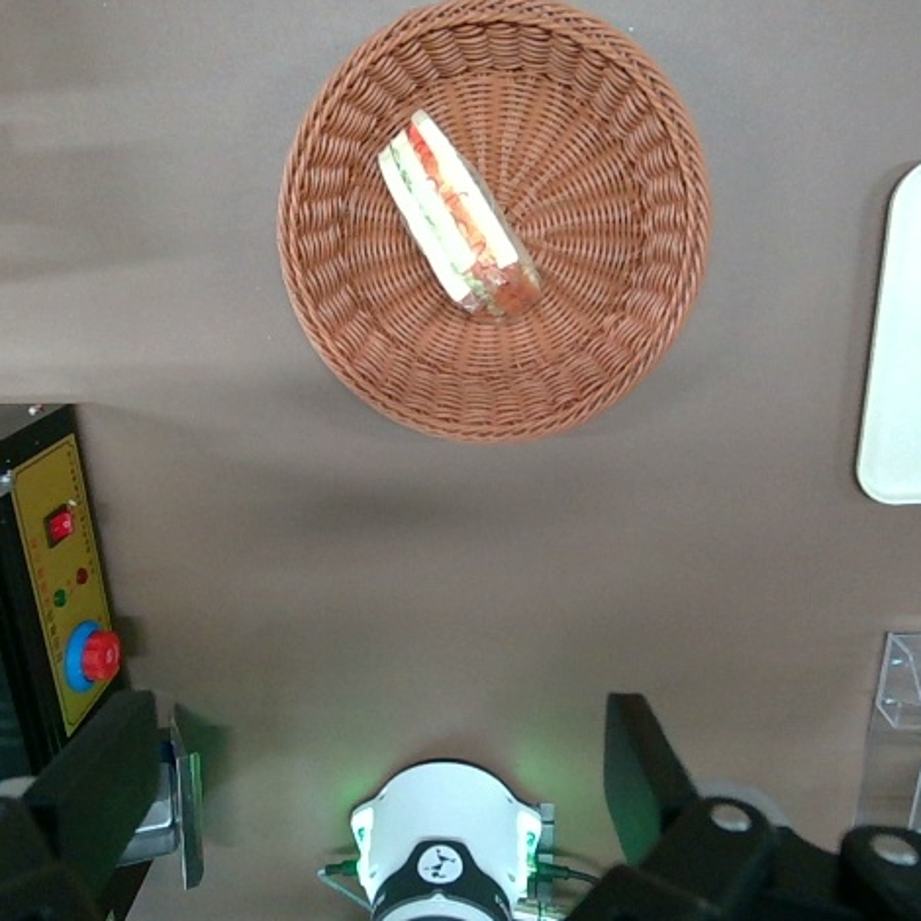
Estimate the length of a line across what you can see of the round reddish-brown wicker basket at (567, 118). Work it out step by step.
True size ≈ 28.8 cm
Edges: (281, 236), (707, 200)
Size in the image = sqrt((707 - 281)^2 + (236 - 200)^2) = 428 px
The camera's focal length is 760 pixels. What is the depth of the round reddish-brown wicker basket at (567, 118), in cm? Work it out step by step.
Depth = focal length * true size / size in the image = 760 * 28.8 / 428 = 51.1 cm
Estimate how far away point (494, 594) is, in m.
0.672
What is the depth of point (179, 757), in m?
0.680
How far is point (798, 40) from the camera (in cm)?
51.7
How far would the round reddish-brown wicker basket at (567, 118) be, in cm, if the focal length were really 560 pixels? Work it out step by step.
Depth = focal length * true size / size in the image = 560 * 28.8 / 428 = 37.7 cm
